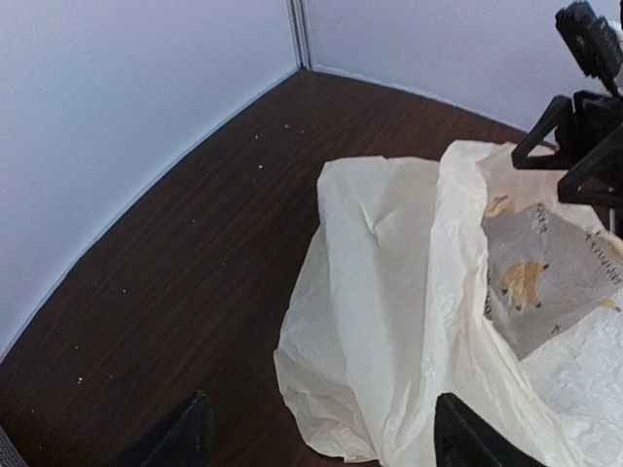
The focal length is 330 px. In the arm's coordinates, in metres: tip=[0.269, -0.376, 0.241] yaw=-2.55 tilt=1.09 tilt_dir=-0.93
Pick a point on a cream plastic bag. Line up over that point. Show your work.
Cream plastic bag: pixel (385, 331)
Going straight down, the gripper lands at: (344, 444)
Offset right in the picture ~ 0.030 m
Offset up in the picture ~ 0.059 m
Picture right, in the arm's axes = (cos(yaw), sin(yaw)) = (cos(-2.55), sin(-2.55)) = (-0.830, -0.558)
Picture up, in the arm's axes = (-sin(yaw), cos(yaw)) = (0.558, -0.830)
Move = offset right * picture right + offset up * picture up = 0.030 * (-0.830, -0.558) + 0.059 * (0.558, -0.830) = (0.008, -0.066) m
Goal = tip + move = (0.269, -0.376) + (0.008, -0.066) = (0.277, -0.442) m
Length of the move = sqrt(0.008**2 + (-0.066)**2) = 0.066 m
Lined up to begin with (within 0.02 m)? 0.066 >= 0.02, so no
